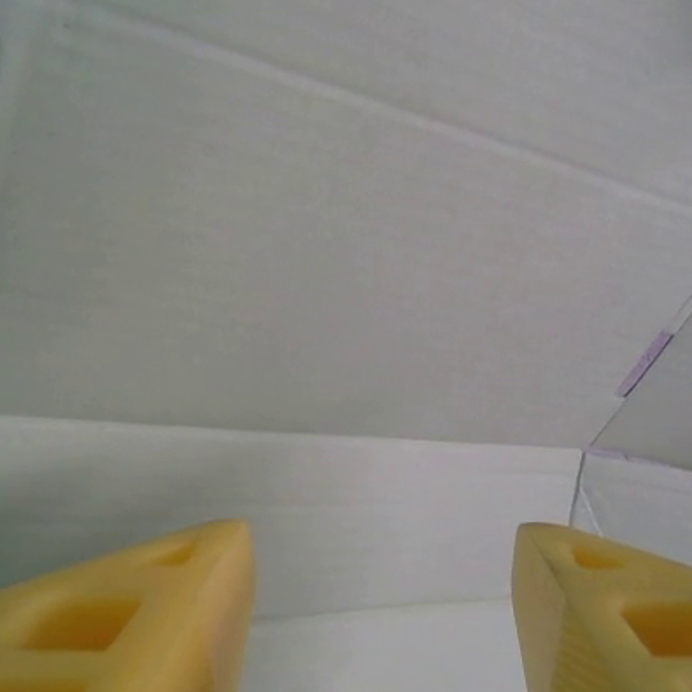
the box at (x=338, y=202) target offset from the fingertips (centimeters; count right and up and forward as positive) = [-0.7, +3.8, +3.7]
